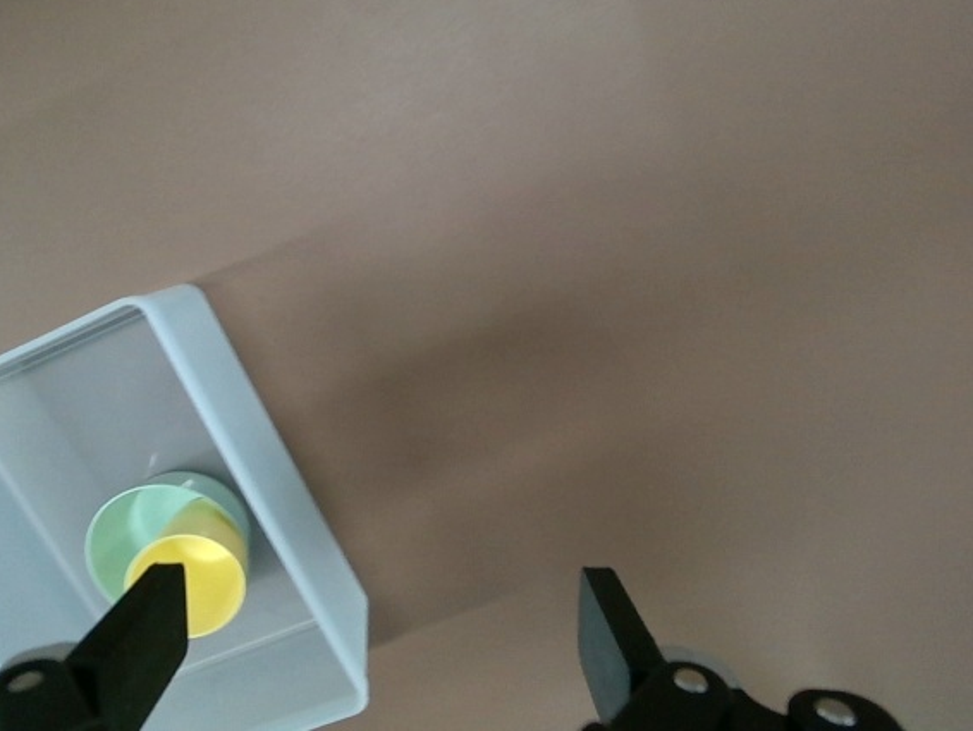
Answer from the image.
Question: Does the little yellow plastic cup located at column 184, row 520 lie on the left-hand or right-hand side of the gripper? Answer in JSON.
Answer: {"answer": "left"}

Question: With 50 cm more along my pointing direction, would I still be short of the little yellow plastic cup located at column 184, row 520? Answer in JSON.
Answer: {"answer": false}

